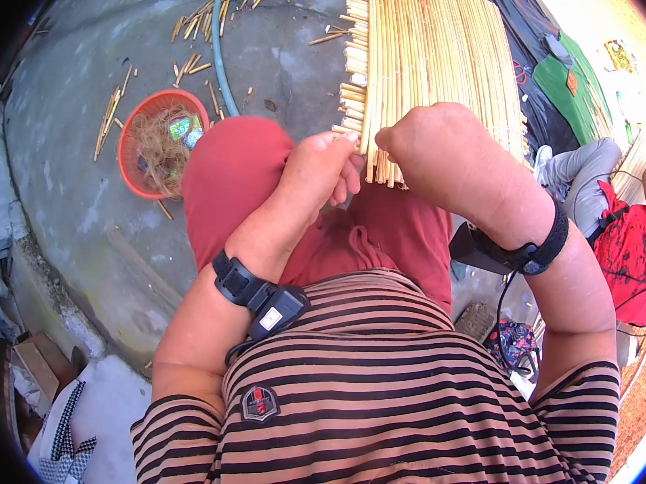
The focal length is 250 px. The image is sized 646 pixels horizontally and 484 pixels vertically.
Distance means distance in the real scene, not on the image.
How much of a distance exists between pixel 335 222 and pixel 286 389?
0.285 meters

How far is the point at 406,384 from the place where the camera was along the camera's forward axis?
0.159 meters

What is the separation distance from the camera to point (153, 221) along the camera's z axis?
591 millimetres

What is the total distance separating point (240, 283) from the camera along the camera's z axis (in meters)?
0.219

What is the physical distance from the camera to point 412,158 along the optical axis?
0.517 feet

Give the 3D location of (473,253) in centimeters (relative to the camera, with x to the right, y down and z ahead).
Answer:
(12.4, 1.0, 17.9)

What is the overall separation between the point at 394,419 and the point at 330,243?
269 mm

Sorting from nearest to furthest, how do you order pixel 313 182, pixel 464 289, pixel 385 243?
1. pixel 313 182
2. pixel 385 243
3. pixel 464 289

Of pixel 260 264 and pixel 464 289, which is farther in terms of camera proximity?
pixel 464 289

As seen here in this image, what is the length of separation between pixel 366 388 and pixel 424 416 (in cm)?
5.0

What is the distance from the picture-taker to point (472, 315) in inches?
29.62

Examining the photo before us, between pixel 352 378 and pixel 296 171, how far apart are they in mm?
181

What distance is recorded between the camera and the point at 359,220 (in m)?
0.399

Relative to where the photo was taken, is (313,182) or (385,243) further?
(385,243)

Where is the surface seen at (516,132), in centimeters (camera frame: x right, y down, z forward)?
(38.7, -22.4, 35.1)

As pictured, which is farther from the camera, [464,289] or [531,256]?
[464,289]

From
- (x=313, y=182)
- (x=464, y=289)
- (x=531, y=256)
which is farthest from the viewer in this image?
(x=464, y=289)

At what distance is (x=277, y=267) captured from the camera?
0.248 m

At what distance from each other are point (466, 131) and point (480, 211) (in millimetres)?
57

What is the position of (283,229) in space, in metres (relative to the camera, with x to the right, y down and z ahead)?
(-0.036, -0.011, 0.221)

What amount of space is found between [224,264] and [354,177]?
0.161 m

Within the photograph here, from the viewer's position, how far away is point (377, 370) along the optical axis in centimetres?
17.1

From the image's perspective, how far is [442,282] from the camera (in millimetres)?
371
